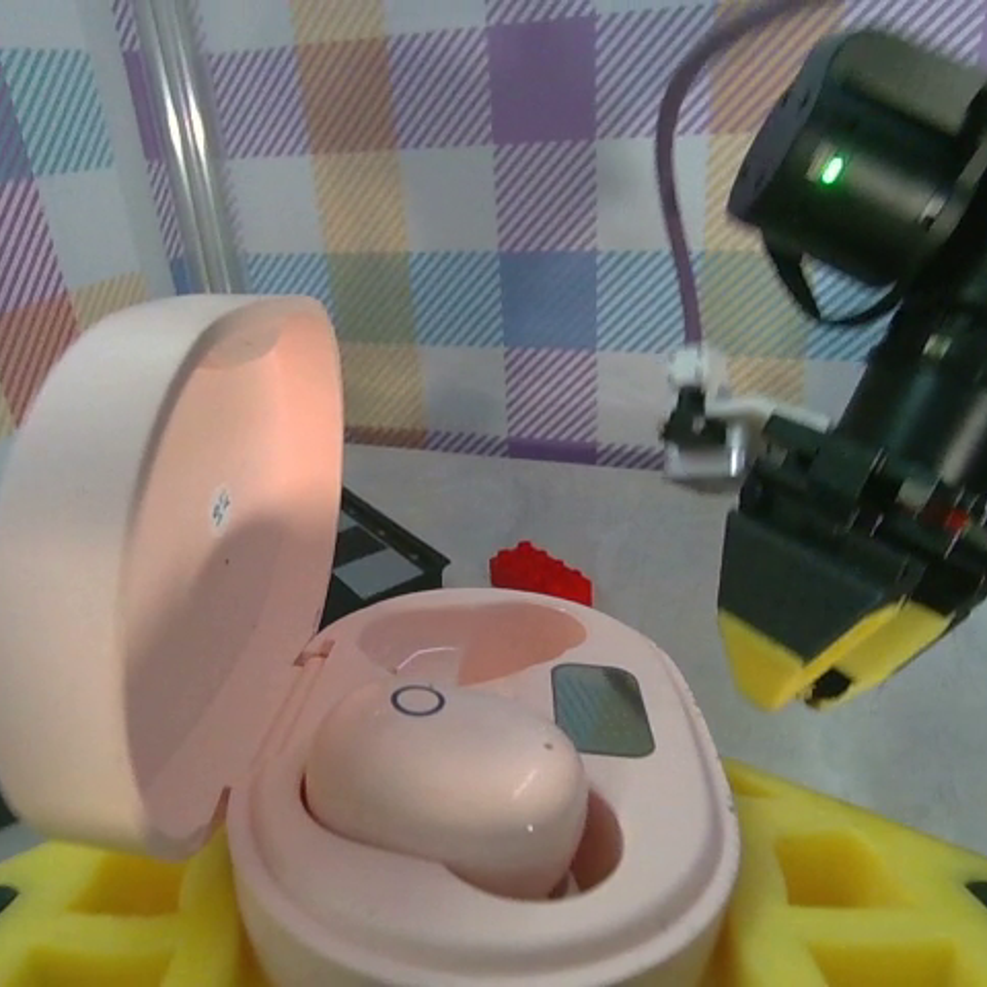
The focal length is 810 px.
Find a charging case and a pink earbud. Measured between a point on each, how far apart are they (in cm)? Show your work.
Charging case: at (159, 673), depth ≈ 6.6 cm
Pink earbud: at (457, 780), depth ≈ 6.0 cm
Offset in the image plane ≈ 2.6 cm
Depth offset = 6.6 − 6.0 = 0.6 cm
Total distance = √(offset in the image plane² + depth offset²) = √(2.6² + 0.6²) = 2.7 cm
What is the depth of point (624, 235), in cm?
67.4
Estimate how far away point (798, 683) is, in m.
0.273
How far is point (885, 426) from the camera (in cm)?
27.5
